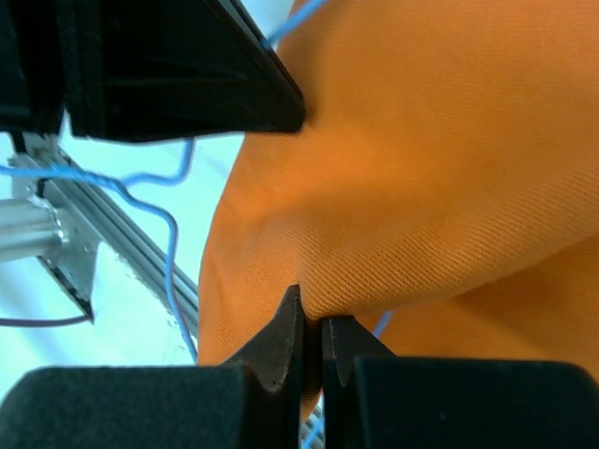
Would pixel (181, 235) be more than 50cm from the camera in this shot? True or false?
False.
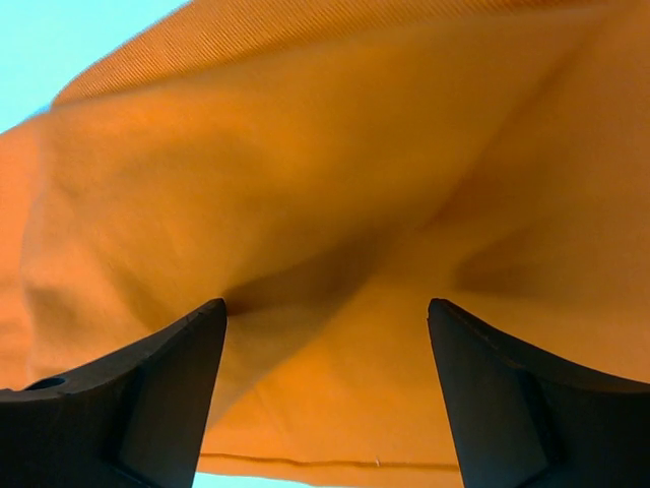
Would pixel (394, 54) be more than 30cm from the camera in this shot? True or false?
False.
